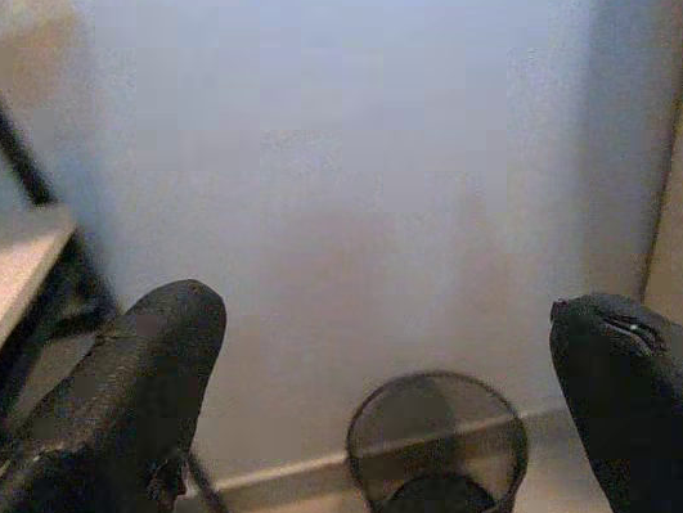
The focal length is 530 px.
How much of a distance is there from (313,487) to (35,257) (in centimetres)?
65.3

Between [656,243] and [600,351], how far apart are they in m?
0.73

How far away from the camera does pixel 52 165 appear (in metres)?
0.58

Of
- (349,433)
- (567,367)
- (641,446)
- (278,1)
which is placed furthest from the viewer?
(349,433)

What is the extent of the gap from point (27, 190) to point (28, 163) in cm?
2.9

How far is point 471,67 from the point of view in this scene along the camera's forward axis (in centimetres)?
56.7

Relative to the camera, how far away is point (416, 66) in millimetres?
560

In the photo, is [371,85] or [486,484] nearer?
[371,85]

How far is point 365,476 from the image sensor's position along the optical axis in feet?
2.89

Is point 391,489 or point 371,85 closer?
point 371,85

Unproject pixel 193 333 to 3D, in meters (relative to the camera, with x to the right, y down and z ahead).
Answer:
(-0.024, 0.012, 0.084)

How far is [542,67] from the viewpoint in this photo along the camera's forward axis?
1.882 feet

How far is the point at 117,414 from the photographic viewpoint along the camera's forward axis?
6.2 centimetres

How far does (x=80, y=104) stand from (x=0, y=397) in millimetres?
308

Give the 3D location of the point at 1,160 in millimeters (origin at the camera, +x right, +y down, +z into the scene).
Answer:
(-367, -104, 570)

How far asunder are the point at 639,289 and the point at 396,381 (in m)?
0.40

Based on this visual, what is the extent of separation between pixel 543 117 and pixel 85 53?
0.49 metres

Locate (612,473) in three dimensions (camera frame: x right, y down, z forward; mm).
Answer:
(41, 33, 78)

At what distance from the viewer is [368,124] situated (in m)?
0.59

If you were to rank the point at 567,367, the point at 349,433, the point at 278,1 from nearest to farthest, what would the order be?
the point at 567,367, the point at 278,1, the point at 349,433

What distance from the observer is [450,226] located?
681mm

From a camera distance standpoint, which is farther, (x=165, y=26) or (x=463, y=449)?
(x=463, y=449)

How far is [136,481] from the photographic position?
6.4cm
